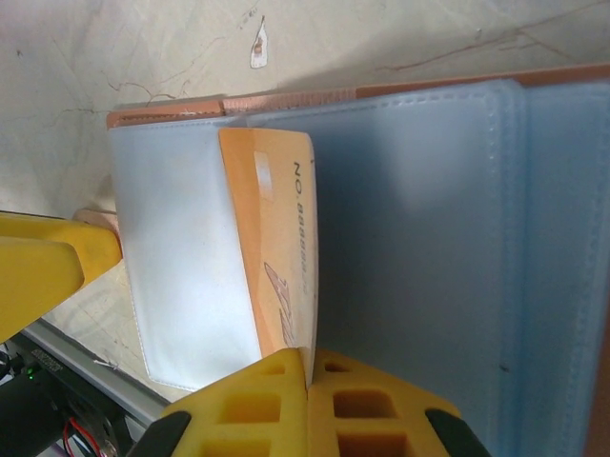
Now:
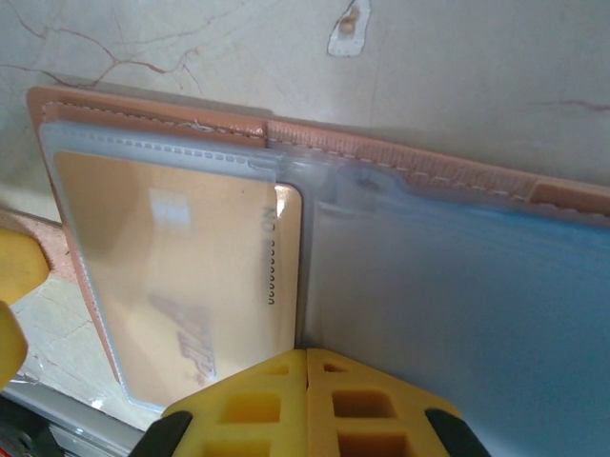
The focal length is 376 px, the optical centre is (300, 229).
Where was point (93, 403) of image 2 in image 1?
[151, 385]
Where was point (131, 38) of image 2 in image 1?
[158, 80]
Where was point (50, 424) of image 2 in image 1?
[126, 413]
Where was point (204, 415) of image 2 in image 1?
on the gripper
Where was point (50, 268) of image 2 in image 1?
[122, 256]
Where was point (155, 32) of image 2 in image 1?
[169, 74]
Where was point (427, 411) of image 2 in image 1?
on the gripper
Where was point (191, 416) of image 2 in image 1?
on the gripper
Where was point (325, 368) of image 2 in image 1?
on the gripper
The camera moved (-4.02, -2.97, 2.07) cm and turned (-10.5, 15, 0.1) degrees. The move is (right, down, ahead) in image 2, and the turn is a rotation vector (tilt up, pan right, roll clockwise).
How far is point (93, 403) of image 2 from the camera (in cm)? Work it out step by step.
Match in image 1: (151, 385)
Lens distortion: small
Corrected for the turn = (151, 385) rotated by (10.5, -15, -0.1) degrees = (35, 326)
Parallax in y = 326 - 403 = -77 px
Pixels from centre = 326 - 229 = 97 px
Depth = (focal length · move down - pixels from centre · move ahead) / parallax = (376 · (-2.97) - 97 · 2.07) / (-77) = (-1116.72 - 200.79) / (-77) = -1317.51 / (-77) = 17.1 cm
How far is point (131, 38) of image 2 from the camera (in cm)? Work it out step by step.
Match in image 1: (158, 80)
Lens distortion: small
Corrected for the turn = (158, 80) rotated by (10.5, -15, -0.1) degrees = (4, -41)
Parallax in x = 4 - 131 = -127 px
Pixels from centre = 4 - 300 = -296 px
Depth = (focal length · move right - pixels from centre · move ahead) / parallax = (376 · (-4.02) - (-296) · 2.07) / (-127) = (-1511.52 - (-612.72)) / (-127) = -898.8 / (-127) = 7.1 cm
